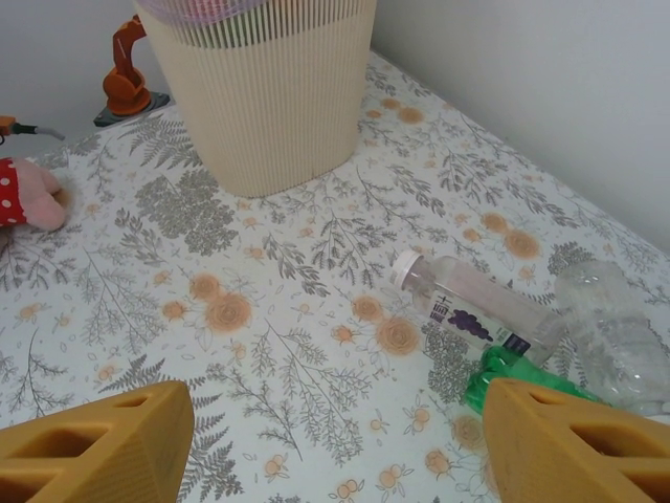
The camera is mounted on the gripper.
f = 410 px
Need to move the gripper away from the label at (466, 320) — which way sideways should it go?
1) right
2) left
2)
Tell me if the gripper is on the right or left side of the green bottle at (500, 362) as shown in the photo.
1) left
2) right
1)
Suppose the gripper extends 0.4 metres forward. Do the fingertips end up short of the point level with the label at (466, 320)?
1) Yes
2) No
2)
Does moving the gripper forward 0.08 metres result in the fingertips passing the green bottle at (500, 362)?
1) No
2) Yes
1)
